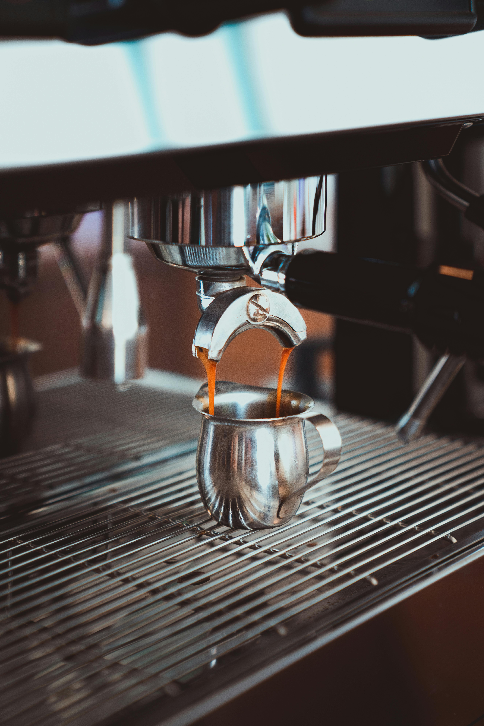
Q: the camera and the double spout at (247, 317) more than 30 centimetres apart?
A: yes
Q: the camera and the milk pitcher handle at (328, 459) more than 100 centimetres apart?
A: no
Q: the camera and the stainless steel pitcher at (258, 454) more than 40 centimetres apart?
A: yes
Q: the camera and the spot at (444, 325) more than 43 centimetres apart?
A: yes
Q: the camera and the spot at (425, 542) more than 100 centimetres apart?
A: no
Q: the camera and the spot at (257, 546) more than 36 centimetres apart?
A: yes
